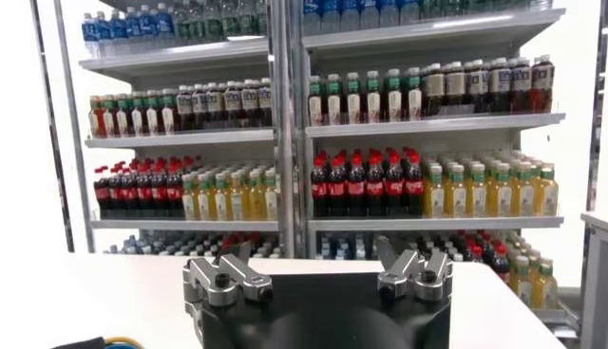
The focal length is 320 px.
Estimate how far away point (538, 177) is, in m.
1.073
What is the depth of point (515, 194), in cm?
108.1
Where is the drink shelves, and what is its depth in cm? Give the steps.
Pixel: (418, 123)
Edge pixels: (306, 131), (562, 119)
Span in pixels = sqrt((562 - 306)**2 + (131 - 119)**2) = 256 px
Real span ~ 85.9 cm
Distance = focal length * real span / span in pixels = 320 * 85.9 / 256 = 107.4 cm
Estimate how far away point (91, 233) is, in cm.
215.4
